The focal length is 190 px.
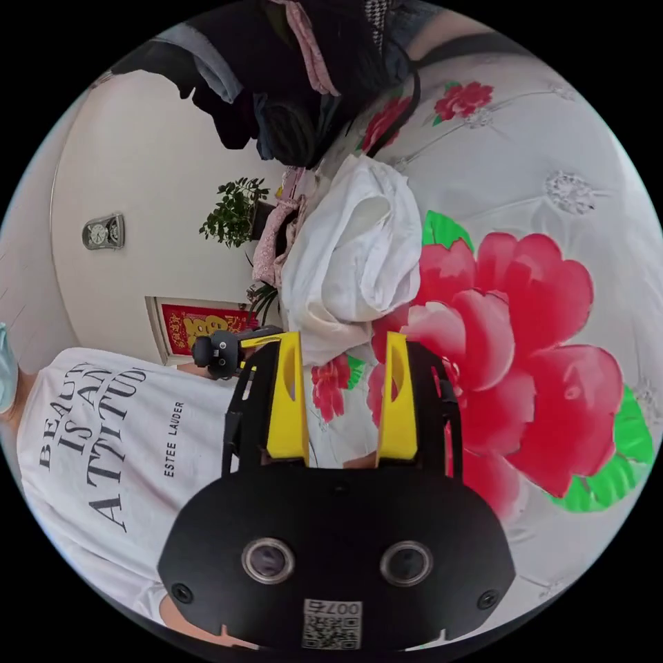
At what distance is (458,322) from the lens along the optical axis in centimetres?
13.4

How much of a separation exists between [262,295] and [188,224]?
1.016 metres

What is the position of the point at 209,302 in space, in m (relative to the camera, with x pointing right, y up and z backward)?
(-1.423, 0.406, -1.992)

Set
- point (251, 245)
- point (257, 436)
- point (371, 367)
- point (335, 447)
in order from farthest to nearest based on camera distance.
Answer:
point (251, 245) > point (335, 447) > point (371, 367) > point (257, 436)

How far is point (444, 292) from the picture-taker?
0.484 ft

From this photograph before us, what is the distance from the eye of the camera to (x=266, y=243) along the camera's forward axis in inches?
27.67

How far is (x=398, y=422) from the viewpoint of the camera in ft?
0.219

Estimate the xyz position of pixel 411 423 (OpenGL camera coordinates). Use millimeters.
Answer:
(31, -32, -66)

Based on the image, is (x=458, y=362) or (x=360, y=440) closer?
(x=458, y=362)

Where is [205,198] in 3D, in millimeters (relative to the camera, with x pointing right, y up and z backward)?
(-1105, 1220, -1226)

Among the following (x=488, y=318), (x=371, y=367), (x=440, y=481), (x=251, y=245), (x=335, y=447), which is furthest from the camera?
(x=251, y=245)

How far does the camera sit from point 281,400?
76 millimetres

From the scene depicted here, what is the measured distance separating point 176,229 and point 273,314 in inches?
52.26

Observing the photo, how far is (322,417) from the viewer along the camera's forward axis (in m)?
0.347

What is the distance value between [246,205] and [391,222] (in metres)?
1.284

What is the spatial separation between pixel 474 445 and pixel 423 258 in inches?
6.67

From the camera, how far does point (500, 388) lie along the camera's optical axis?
3.84 inches

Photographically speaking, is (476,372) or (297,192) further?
(297,192)

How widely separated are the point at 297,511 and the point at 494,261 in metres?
0.177

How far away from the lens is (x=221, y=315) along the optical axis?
2151 mm

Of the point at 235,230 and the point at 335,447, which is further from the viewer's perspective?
the point at 235,230

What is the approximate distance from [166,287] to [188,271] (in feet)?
1.148

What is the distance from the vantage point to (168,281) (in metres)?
1.563
